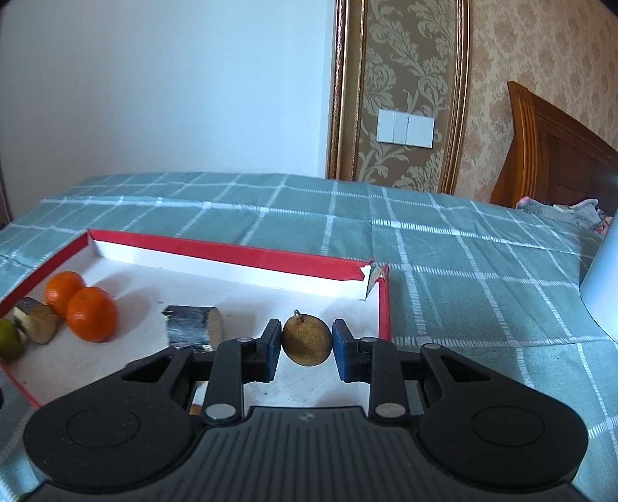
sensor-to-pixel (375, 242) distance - 33.3 centimeters
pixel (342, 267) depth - 23.2 centimeters
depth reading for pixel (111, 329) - 17.9 centimeters
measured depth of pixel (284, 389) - 16.5 centimeters
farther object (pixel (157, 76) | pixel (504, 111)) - pixel (504, 111)
